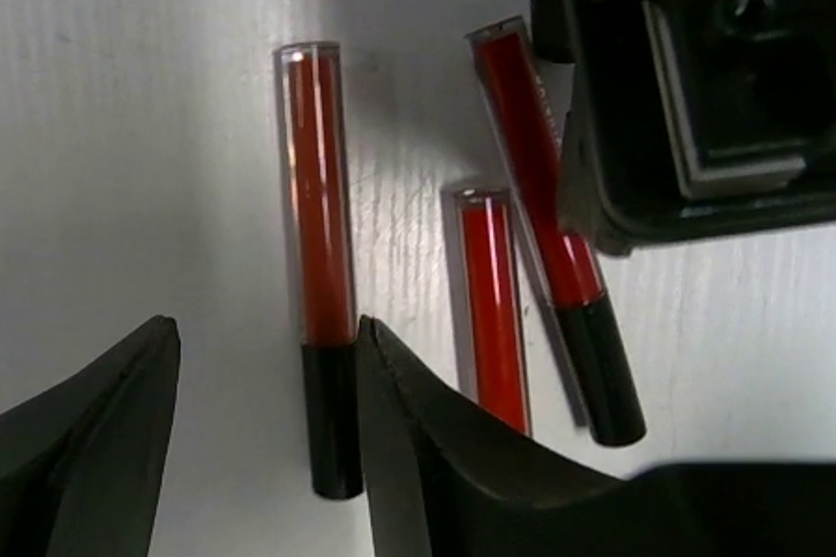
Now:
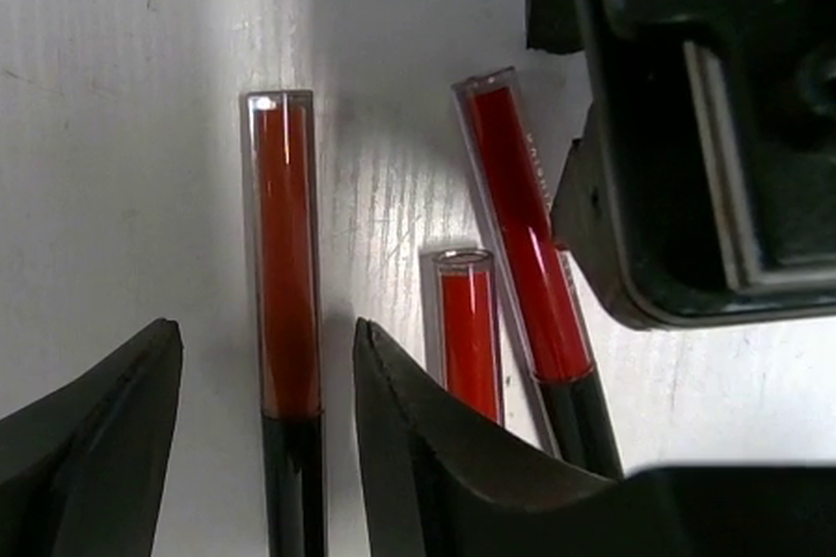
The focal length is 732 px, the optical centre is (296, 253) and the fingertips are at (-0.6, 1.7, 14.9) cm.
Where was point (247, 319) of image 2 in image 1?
[284, 256]
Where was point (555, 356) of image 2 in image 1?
[570, 285]
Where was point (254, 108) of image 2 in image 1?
[286, 61]
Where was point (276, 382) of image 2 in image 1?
[312, 313]
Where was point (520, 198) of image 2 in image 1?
[531, 135]
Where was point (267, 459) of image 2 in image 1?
[307, 384]
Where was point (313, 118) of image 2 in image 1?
[340, 69]
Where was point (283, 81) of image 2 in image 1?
[312, 34]
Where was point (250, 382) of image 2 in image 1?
[288, 313]
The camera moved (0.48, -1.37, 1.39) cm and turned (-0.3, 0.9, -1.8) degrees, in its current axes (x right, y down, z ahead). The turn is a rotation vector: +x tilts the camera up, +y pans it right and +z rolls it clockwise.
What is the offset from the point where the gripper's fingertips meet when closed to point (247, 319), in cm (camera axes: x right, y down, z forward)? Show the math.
Match in image 1: (284, 256)
Lens distortion: small
Without the rotation = (284, 256) rotated by (0.3, -0.9, 1.8) degrees = (272, 252)
Shift in y = 252 - 319 = -67 px
Pixels from centre = 252 - 253 = -1 px
Depth = (focal length · move down - pixels from centre · move ahead) / shift = (732 · (-1.37) - (-1) · 1.39) / (-67) = (-1002.84 - (-1.39)) / (-67) = -1001.45 / (-67) = 14.9 cm
Right of the camera = (x - centre x) · depth / focal length = (247 - 296) · 14.9 / 732 = -1.0 cm
Down from the camera = (y - centre y) · depth / focal length = (319 - 253) · 14.9 / 732 = 1.3 cm
From the fingertips = (right, down, depth) - fingertips = (-1.0, 1.3, 14.9) - (-0.6, 1.7, 14.9) = (-0.4, -0.4, 0.0) cm
Between the fingers? yes
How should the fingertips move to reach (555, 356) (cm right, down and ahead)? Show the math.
Match in image 1: (570, 285)
Lens distortion: small
Without the rotation = (570, 285) rotated by (0.3, -0.9, 1.8) degrees = (556, 289)
Shift in y = 289 - 356 = -67 px
Pixels from centre = 289 - 253 = 36 px
Depth = (focal length · move down - pixels from centre · move ahead) / shift = (732 · (-1.37) - 36 · 1.39) / (-67) = (-1002.84 - 50.04) / (-67) = -1052.88 / (-67) = 15.7 cm
Right of the camera = (x - centre x) · depth / focal length = (555 - 296) · 15.7 / 732 = 5.6 cm
Down from the camera = (y - centre y) · depth / focal length = (356 - 253) · 15.7 / 732 = 2.2 cm
From the fingertips = (right, down, depth) - fingertips = (5.6, 2.2, 15.7) - (-0.6, 1.7, 14.9) = (6.2, 0.5, 0.8) cm
Between the fingers? no
